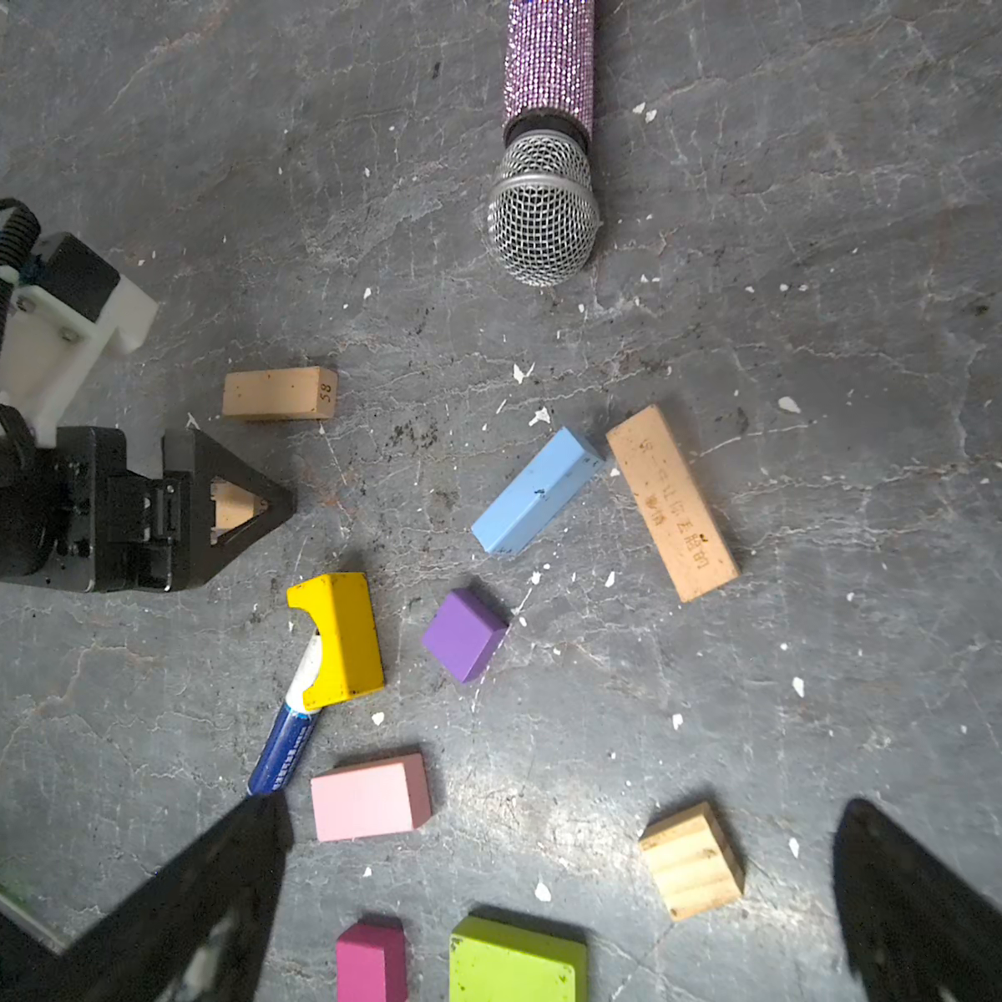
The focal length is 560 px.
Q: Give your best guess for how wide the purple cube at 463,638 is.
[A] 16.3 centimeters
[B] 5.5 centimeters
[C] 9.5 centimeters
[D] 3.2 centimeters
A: D
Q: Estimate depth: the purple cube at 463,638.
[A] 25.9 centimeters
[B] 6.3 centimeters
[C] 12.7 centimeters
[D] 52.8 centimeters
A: A
